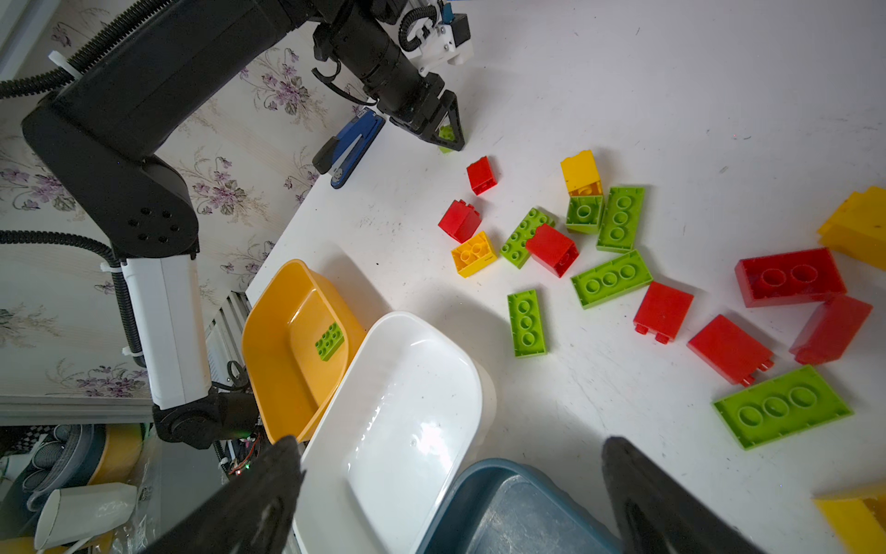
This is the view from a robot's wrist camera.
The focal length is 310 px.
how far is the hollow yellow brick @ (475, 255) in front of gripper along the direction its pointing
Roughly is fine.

28 centimeters.

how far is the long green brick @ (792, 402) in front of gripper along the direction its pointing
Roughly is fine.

9 centimeters.

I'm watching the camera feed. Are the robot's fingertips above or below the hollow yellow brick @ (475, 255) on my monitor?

Below.

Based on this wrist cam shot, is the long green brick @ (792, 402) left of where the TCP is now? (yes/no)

No.

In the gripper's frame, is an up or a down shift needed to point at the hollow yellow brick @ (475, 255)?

Down.

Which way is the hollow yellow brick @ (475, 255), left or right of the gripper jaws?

Right.

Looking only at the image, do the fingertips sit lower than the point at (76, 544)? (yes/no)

No.

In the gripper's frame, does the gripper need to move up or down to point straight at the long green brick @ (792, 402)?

Down.

